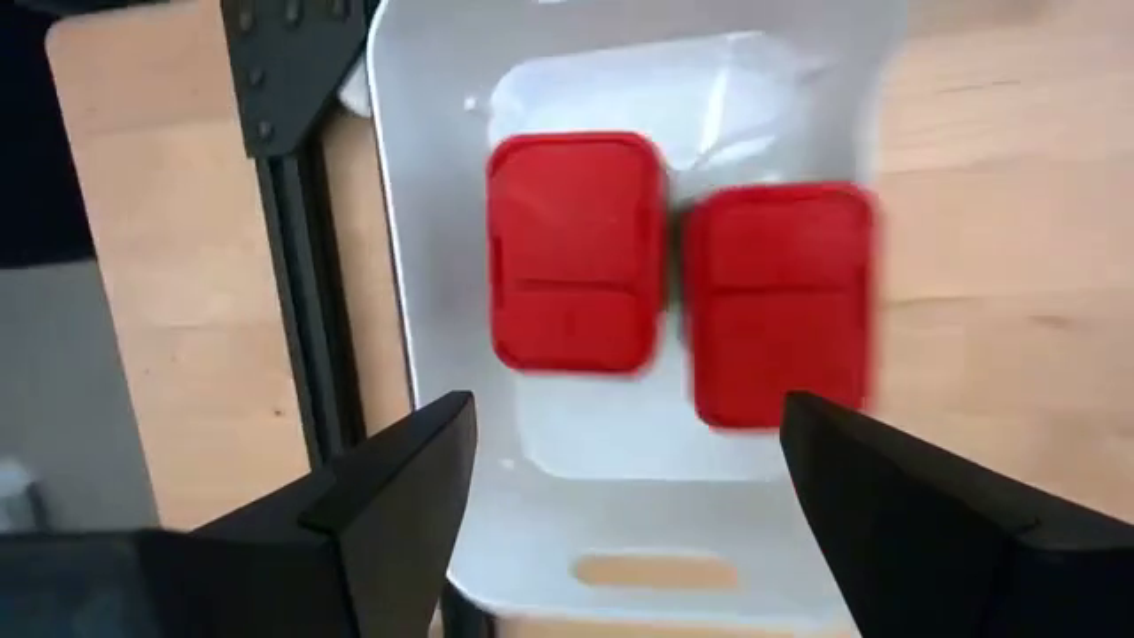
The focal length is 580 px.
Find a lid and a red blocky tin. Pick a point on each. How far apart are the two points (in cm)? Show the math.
Lid: at (776, 238), depth ≈ 14.5 cm
Red blocky tin: at (576, 183), depth ≈ 15.1 cm
Difference across the image ≈ 5.3 cm
Depth difference = 15.1 − 14.5 = 0.6 cm
Total distance = √(difference across the image² + depth difference²) = √(5.3² + 0.6²) = 5.3 cm
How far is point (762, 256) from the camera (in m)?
0.146
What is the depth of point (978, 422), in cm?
22.6
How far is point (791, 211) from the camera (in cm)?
14.4
